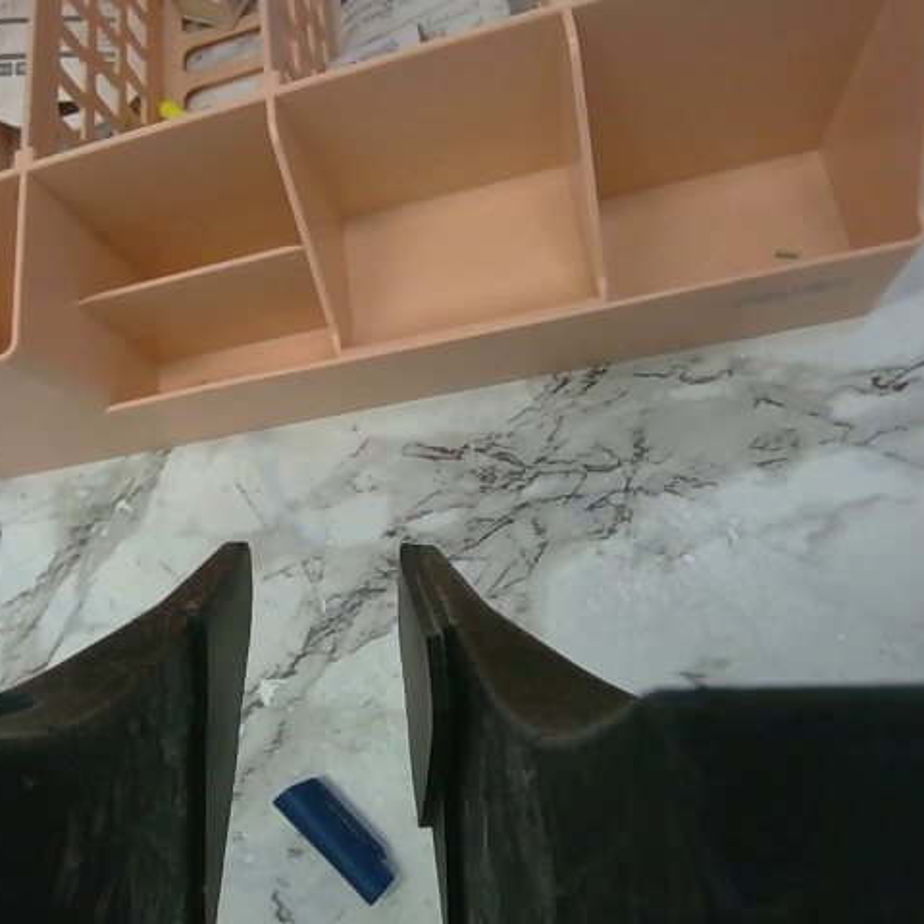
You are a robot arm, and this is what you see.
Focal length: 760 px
(1) How far should the jaws open to grab the blue cap?
Solution: 14 millimeters
(2) Can you estimate how long the blue cap is?
Solution: 39 millimeters
